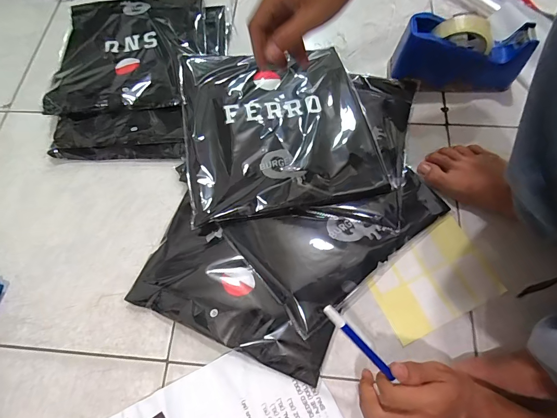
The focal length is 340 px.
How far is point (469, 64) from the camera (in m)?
0.53
